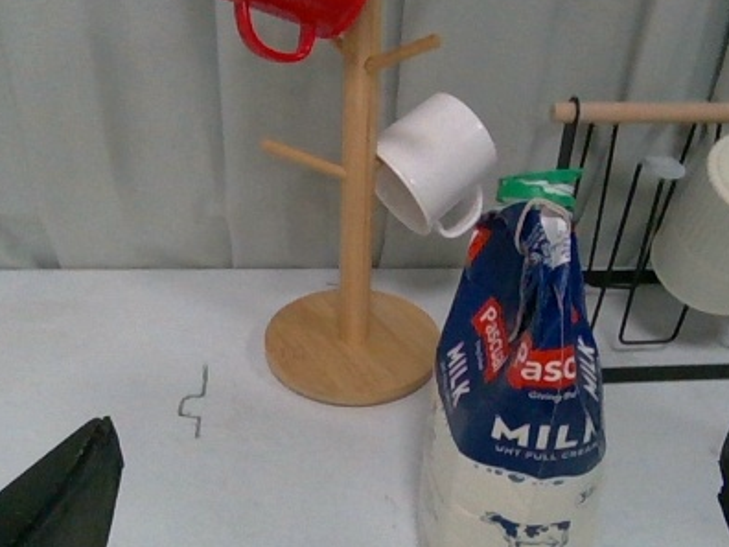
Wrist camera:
[request] how much left or right till im lined up with the cup at (437, 153)
In millimetres, please.
[reply] 50 millimeters right
[request] How far away does the cup at (437, 153) sit from the point where this was shot? In millimetres, please.
[reply] ~447 millimeters
